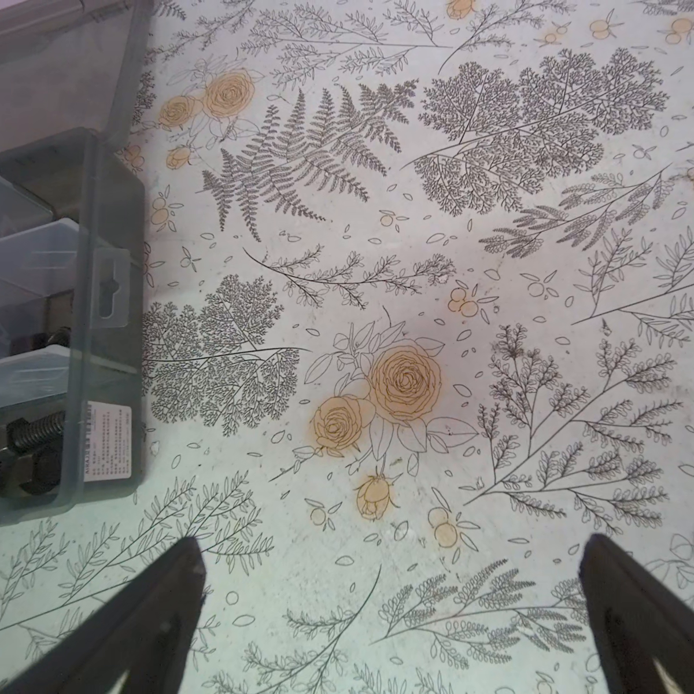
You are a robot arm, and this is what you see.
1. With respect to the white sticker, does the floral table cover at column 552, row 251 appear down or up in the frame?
Up
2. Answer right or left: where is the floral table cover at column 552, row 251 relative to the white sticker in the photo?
Right
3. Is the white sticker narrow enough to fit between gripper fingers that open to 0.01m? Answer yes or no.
No
